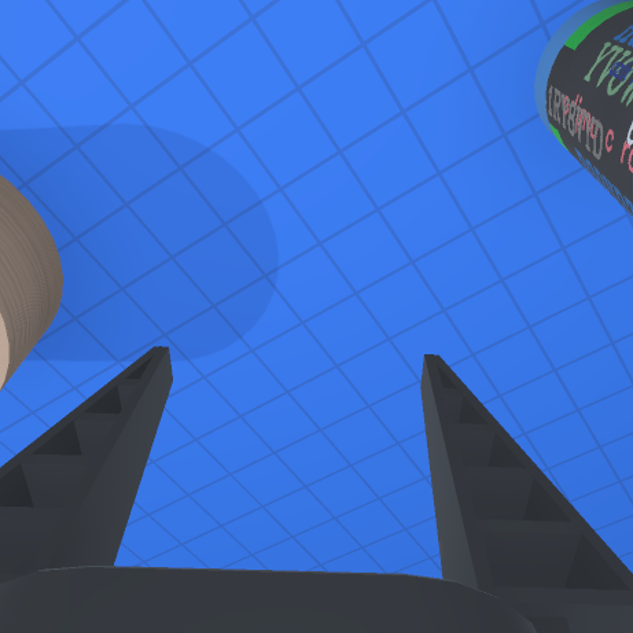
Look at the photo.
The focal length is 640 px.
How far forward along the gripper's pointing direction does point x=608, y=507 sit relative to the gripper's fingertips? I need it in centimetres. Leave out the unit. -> 9.9
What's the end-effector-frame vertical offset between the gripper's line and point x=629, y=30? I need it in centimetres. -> up: 7.1
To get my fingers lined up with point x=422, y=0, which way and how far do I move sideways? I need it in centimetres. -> right: 3.6
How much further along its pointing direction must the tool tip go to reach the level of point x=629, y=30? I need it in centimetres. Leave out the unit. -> 5.3
